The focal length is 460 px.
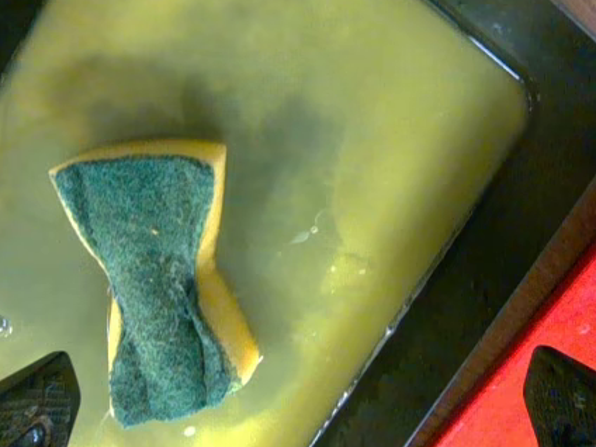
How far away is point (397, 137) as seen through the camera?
180mm

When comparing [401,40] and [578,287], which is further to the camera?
[578,287]

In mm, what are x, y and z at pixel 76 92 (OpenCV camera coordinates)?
(-76, -45, 156)

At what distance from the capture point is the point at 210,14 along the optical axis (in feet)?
0.516

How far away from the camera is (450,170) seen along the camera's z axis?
7.36 inches

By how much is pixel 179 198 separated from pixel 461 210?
117mm

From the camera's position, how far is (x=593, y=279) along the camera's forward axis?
21.3cm

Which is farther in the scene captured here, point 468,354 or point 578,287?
point 578,287

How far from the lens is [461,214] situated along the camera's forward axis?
0.193 meters

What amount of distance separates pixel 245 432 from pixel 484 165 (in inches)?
6.04

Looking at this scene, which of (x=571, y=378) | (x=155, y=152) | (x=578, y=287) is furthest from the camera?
(x=578, y=287)

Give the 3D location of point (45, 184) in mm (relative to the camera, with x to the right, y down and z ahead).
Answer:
(-89, -14, 162)

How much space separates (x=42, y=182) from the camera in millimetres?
161

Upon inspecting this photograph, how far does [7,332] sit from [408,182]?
164 millimetres

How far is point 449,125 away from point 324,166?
0.177ft

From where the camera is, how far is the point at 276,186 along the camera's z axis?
0.176 metres

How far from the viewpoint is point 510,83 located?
18.2cm

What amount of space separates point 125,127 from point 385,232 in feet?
0.354

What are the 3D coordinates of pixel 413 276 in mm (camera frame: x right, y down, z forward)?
(50, 23, 196)

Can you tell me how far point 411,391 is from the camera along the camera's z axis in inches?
6.97

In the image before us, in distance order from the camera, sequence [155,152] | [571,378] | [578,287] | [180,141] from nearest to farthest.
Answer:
[571,378], [155,152], [180,141], [578,287]

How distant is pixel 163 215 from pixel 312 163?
0.202 feet

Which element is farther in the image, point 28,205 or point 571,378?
point 28,205
